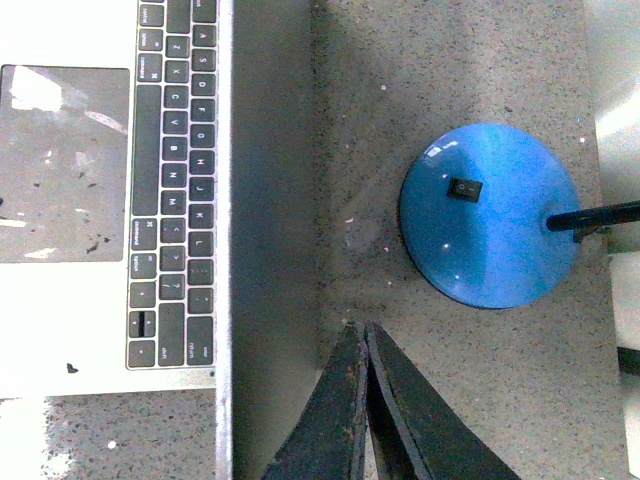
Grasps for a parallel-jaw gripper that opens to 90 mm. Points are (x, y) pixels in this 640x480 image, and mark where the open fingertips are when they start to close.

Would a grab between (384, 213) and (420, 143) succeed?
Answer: No

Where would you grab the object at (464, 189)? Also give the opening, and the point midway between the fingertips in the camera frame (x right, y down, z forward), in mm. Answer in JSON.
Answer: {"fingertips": [[452, 216], [465, 168]], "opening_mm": 37, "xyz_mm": [98, -37, 281]}

